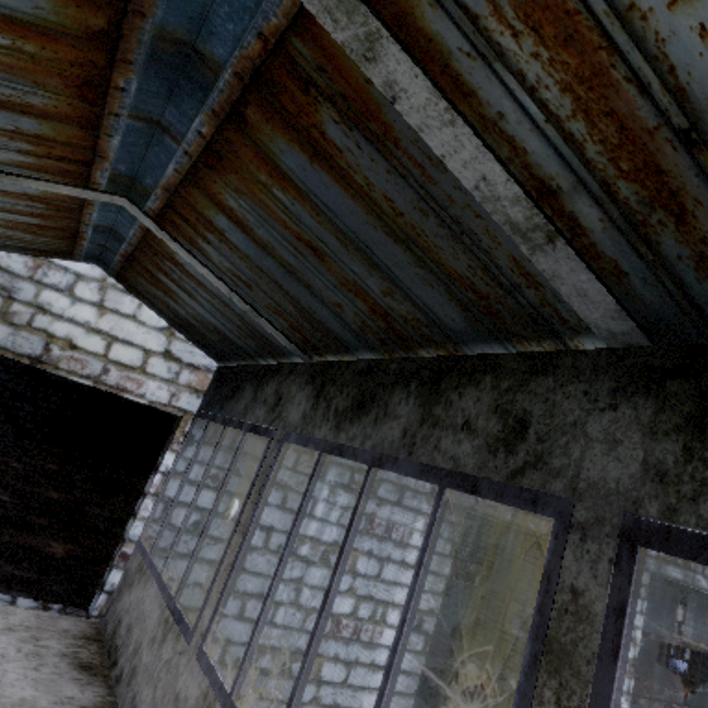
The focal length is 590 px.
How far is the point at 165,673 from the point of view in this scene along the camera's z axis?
4845 mm

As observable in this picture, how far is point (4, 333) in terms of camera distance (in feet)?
22.5

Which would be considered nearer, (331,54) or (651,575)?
(331,54)

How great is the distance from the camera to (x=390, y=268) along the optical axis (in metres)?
2.73

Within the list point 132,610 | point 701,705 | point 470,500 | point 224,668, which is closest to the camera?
point 132,610

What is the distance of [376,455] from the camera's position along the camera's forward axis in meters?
3.36

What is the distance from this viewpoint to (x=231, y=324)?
555 centimetres

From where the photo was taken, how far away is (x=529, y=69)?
1.35 meters

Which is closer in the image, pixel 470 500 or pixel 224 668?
pixel 224 668

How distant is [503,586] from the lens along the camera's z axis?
3126 cm

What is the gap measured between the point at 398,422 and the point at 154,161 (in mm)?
2015

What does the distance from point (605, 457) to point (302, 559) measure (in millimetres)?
6752

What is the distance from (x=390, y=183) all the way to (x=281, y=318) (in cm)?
242

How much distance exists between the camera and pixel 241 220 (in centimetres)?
337

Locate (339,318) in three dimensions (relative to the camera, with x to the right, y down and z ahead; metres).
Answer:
(-0.07, -0.24, 3.71)

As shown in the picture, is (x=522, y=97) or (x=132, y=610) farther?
(x=132, y=610)

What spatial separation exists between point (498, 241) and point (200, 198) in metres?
2.07

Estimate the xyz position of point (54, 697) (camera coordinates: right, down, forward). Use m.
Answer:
(-2.21, 2.55, 5.33)

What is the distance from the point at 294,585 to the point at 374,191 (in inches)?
271

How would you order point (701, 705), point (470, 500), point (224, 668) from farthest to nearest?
point (701, 705), point (470, 500), point (224, 668)

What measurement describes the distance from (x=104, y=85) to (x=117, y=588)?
6.01 metres

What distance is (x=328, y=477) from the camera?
8.34 m

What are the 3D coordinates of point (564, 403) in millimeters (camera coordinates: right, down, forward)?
(815, 184, 2220)
